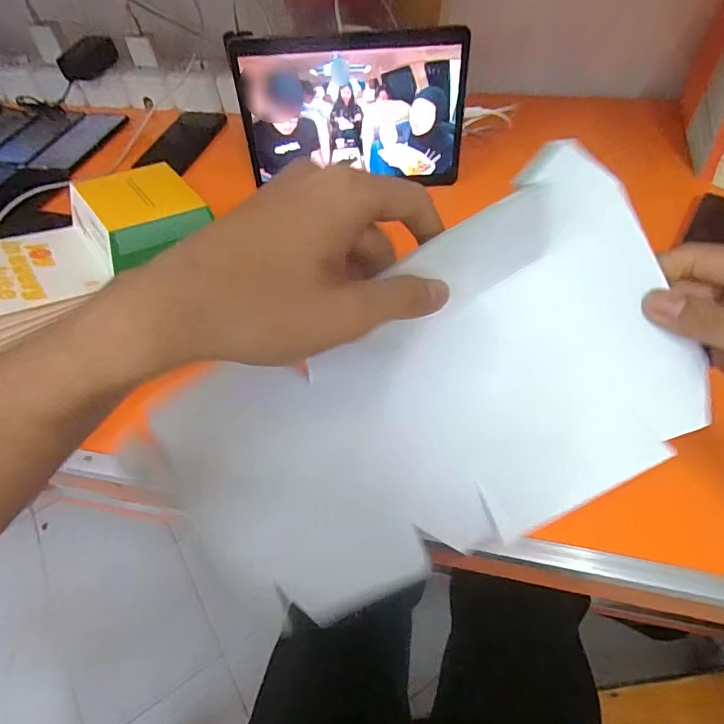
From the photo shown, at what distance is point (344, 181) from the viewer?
0.179 meters

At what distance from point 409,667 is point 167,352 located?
0.524 meters

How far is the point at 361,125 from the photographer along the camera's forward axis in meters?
0.537

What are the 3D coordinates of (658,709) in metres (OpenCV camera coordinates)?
(0.364, 0.427, 0.570)

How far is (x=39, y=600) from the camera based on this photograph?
1190mm

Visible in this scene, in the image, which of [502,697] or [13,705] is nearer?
[502,697]

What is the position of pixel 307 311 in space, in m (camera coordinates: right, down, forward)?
(-0.020, -0.019, 0.172)

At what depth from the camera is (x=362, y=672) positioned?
530 mm

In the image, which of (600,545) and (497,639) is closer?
(600,545)

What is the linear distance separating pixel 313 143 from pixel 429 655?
2.016 ft

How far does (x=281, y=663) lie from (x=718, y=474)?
18.71 inches

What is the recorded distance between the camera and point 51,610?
1.195 m

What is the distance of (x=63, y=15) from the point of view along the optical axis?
727 mm

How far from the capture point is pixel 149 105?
30.01 inches

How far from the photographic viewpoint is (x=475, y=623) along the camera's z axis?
0.538 m

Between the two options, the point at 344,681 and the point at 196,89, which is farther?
the point at 196,89

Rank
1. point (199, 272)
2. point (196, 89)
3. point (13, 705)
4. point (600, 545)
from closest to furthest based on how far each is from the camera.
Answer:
point (199, 272) → point (600, 545) → point (196, 89) → point (13, 705)

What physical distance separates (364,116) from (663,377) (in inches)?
17.12

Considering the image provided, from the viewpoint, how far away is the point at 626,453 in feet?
0.853

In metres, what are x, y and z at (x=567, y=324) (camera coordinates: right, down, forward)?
(0.110, -0.020, 0.248)

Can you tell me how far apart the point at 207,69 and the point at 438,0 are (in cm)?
35.5

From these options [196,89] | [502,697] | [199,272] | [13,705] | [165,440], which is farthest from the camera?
[13,705]

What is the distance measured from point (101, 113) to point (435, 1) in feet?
1.793
